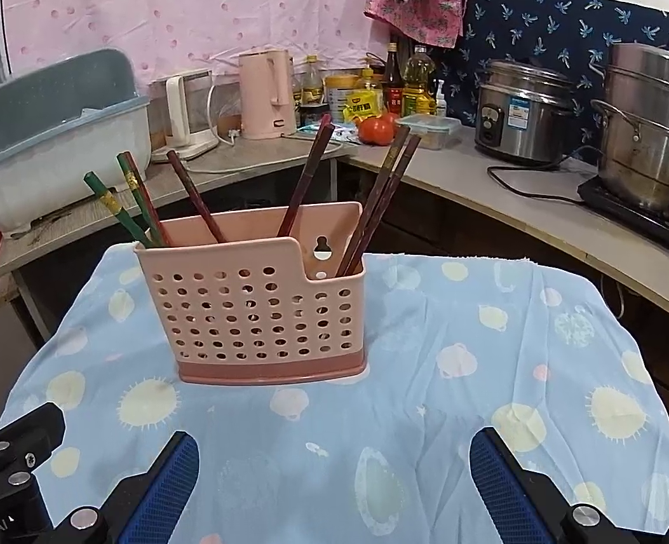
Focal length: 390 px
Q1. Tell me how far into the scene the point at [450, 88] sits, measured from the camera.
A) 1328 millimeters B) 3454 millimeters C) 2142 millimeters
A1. A

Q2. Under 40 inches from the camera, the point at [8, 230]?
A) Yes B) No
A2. A

